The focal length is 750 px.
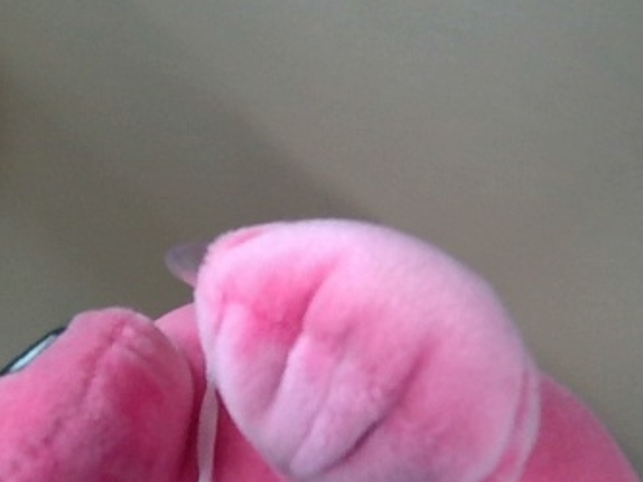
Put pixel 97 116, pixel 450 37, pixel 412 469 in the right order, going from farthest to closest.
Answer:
1. pixel 97 116
2. pixel 450 37
3. pixel 412 469

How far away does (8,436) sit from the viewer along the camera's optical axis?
0.444 ft

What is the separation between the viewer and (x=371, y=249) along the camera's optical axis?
0.149 m

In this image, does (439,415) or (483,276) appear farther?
(483,276)

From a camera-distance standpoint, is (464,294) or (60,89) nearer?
(464,294)

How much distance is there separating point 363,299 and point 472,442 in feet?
0.109

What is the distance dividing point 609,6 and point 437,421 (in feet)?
0.687

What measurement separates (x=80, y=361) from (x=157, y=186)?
20.2 centimetres

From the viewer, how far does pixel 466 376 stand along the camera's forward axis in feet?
0.445

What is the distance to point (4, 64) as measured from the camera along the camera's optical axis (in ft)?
1.175

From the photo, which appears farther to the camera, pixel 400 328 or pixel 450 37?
pixel 450 37

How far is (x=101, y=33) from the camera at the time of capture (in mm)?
343

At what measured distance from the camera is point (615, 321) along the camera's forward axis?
0.293 metres

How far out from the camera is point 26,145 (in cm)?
36.0

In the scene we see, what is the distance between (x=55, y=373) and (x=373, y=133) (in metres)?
0.195

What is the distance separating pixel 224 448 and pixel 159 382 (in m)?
0.019

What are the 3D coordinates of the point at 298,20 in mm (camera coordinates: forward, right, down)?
(317, -9, -89)

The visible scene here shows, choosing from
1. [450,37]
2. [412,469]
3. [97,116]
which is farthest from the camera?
[97,116]

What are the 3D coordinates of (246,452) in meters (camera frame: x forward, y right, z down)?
(0.149, -0.015, 0.043)

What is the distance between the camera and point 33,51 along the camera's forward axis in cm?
35.3

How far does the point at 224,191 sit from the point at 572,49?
153mm

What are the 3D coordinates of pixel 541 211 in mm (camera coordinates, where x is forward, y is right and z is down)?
(297, 87, -12)

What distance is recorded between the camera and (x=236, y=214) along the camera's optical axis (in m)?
0.334
